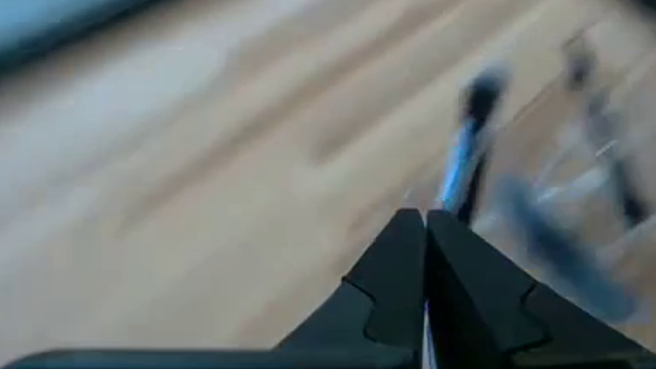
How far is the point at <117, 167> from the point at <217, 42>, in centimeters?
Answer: Close to 12.1 centimeters.
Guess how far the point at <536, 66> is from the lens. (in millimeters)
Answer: I'd estimate 423 millimeters.
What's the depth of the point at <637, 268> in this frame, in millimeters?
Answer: I'd say 338 millimeters.
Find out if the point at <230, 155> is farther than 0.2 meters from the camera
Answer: yes
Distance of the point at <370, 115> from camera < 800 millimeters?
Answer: yes
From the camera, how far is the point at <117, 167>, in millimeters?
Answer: About 354 millimeters from the camera.
